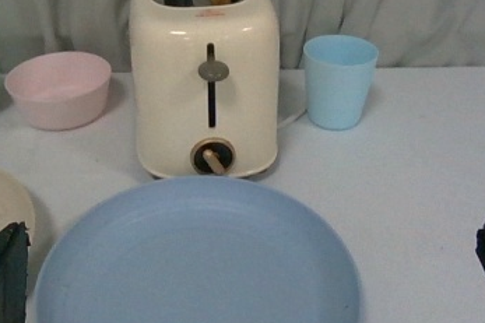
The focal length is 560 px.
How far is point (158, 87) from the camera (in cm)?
47.1
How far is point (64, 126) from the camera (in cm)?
61.7
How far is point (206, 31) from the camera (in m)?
0.448
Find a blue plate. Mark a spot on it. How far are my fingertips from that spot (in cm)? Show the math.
Where the fingertips would meet: at (230, 226), depth ≈ 10.0 cm
Blue plate: at (196, 304), depth ≈ 40.6 cm
Ahead = object depth − fingertip depth = 40.6 − 10.0 = 30.6 cm
Right of the fingertips ≈ -0.1 cm
Down from the fingertips ≈ 12.5 cm
Total distance = √(ahead² + right² + down²) = √(30.6² + (-0.1)² + 12.5²) = 33.1 cm
